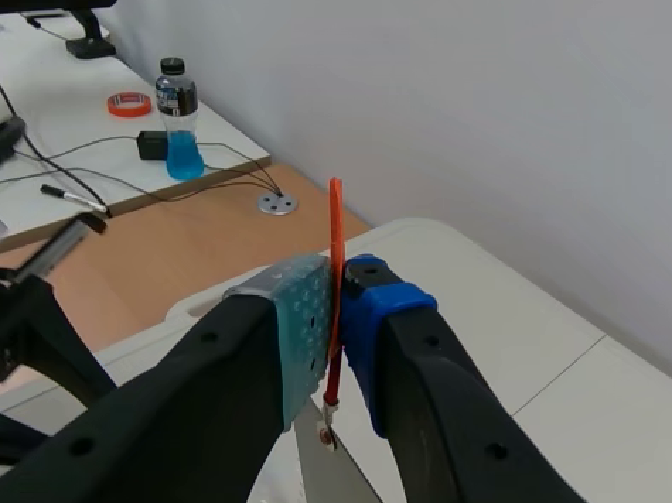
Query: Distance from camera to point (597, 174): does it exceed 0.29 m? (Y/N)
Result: Y
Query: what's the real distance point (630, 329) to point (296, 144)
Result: 0.711 m
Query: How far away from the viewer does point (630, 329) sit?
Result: 0.685 m
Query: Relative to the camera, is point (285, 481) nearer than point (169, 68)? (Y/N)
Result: Y
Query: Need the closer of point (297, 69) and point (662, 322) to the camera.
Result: point (662, 322)
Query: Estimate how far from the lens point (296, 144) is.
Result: 1.126 m
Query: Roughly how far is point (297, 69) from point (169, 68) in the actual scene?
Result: 0.221 m
